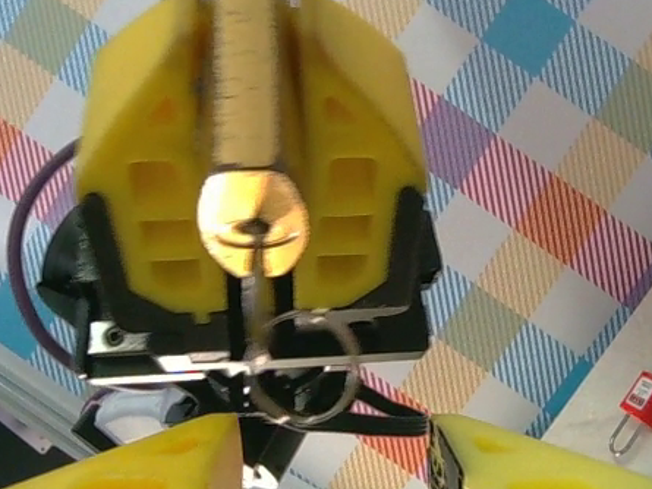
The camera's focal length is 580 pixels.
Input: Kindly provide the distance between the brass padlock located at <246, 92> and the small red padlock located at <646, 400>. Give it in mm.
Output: About 592mm.
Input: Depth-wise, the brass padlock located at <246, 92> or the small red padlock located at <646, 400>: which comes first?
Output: The brass padlock.
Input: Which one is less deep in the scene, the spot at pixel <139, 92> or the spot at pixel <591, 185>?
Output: The spot at pixel <139, 92>.
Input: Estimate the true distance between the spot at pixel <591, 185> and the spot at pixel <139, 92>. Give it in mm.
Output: About 751mm.
